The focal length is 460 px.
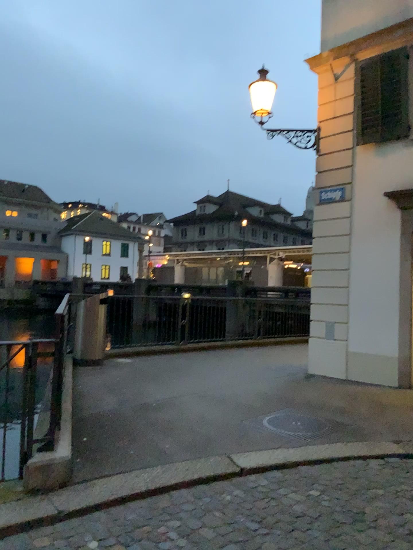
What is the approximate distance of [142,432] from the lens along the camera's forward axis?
4219 millimetres

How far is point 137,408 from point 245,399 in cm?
117

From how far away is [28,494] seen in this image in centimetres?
309

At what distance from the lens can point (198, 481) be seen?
134 inches

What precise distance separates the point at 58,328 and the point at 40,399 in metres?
0.52

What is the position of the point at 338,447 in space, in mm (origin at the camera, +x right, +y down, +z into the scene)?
(1160, 1564, 4012)

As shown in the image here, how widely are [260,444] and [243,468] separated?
28.1 inches

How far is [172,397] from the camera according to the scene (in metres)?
4.89

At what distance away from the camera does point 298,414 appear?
4.67m

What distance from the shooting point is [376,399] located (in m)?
4.93

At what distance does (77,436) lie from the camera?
4.03 m

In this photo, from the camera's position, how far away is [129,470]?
3324 millimetres

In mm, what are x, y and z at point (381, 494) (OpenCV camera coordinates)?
(1199, 1544, 3129)

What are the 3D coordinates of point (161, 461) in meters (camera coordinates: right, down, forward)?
(-0.34, 1.49, 3.54)

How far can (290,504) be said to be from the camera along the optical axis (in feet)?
9.60
